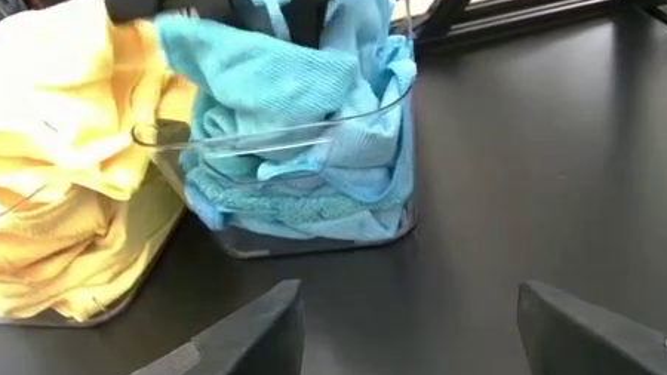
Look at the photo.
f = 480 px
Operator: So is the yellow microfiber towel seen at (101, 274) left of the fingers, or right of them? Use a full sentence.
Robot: To reach the yellow microfiber towel seen at (101, 274), the hand has to go left.
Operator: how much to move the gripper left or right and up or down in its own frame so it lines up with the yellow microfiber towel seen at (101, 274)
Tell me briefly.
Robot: The gripper should go 0.190 m left and 0.083 m down.
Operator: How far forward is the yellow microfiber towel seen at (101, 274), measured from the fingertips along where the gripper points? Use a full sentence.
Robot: The axial distance from the jaws to the yellow microfiber towel seen at (101, 274) is 0.191 m.
